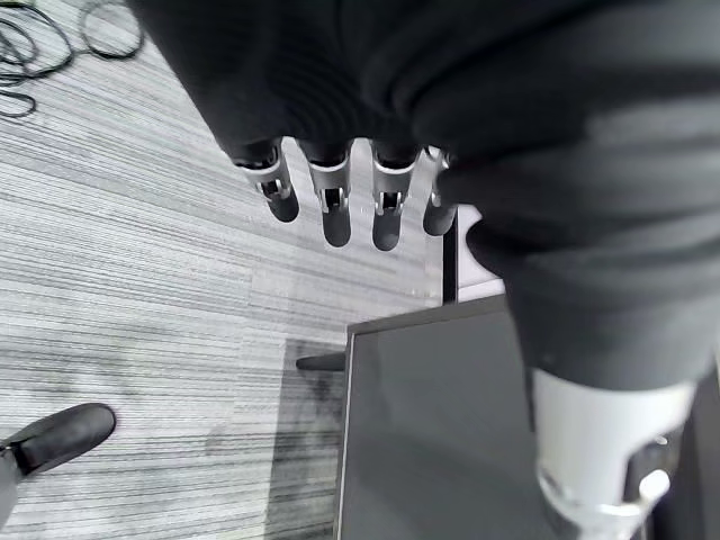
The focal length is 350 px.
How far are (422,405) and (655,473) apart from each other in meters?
0.343

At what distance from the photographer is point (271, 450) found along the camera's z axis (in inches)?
25.16

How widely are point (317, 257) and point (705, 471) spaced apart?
2.126 ft

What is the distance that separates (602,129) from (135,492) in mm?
682

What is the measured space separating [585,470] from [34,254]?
26.59 inches

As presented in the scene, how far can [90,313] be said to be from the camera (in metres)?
0.526

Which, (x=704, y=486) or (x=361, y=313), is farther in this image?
(x=361, y=313)

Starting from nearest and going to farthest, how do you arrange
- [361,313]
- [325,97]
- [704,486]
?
[325,97]
[704,486]
[361,313]

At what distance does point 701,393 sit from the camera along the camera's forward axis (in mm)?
214

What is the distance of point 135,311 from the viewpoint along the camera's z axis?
21.90 inches

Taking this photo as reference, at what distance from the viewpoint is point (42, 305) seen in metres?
0.497

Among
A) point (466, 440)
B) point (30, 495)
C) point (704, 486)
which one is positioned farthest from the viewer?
point (30, 495)

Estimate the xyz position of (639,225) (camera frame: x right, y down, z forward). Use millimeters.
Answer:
(37, -9, 48)

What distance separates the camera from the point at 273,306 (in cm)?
67.9

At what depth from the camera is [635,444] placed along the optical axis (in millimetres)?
62

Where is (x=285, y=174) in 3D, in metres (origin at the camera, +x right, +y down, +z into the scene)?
(-0.034, -0.049, 0.148)

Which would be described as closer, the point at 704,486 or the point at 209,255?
the point at 704,486

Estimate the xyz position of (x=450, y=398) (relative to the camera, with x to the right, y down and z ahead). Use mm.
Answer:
(87, 111, 367)

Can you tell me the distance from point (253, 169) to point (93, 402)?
21.72 inches

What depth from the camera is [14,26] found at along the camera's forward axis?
0.520 metres

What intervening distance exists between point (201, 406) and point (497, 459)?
474mm

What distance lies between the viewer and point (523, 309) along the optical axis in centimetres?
6.6

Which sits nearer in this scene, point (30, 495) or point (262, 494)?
point (30, 495)
